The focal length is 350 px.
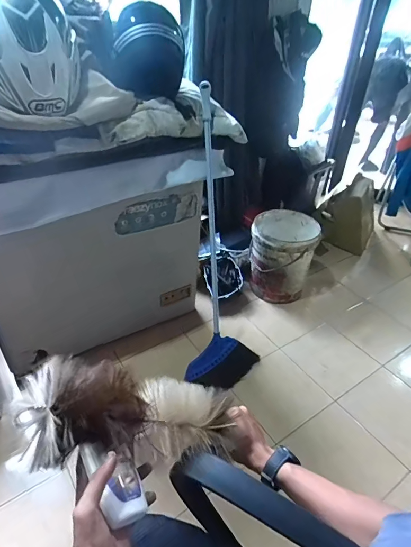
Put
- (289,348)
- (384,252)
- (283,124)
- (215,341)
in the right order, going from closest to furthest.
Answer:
(215,341), (289,348), (283,124), (384,252)

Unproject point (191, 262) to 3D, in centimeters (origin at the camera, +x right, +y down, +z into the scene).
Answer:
(-6.1, -5.1, 158.1)

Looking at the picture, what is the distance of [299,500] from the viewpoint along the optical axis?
1.718ft

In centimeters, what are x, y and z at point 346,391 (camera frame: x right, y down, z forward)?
(55.2, 46.5, 137.8)

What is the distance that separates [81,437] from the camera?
443mm

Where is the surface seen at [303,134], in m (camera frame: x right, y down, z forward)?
(0.657, -0.930, 2.347)

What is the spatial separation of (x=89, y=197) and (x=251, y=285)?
3.547 ft

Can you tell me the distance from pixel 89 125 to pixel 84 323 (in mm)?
821

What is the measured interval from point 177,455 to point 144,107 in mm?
923

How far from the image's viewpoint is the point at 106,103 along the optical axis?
92.7 centimetres

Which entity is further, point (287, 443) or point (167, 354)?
point (167, 354)

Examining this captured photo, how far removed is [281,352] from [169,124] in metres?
1.033

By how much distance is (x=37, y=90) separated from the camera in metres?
0.835

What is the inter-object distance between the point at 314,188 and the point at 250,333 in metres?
1.308

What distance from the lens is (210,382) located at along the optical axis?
4.580 feet

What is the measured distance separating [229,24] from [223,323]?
1.389 meters

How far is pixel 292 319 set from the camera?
1.755 meters

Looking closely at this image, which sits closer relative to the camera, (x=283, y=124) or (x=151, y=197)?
(x=151, y=197)

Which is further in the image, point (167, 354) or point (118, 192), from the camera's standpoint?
point (167, 354)

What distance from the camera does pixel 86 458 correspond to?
44.2cm

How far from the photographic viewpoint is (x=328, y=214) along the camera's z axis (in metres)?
2.386

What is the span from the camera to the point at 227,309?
1767mm

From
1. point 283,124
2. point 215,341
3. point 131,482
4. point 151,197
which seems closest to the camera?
point 131,482
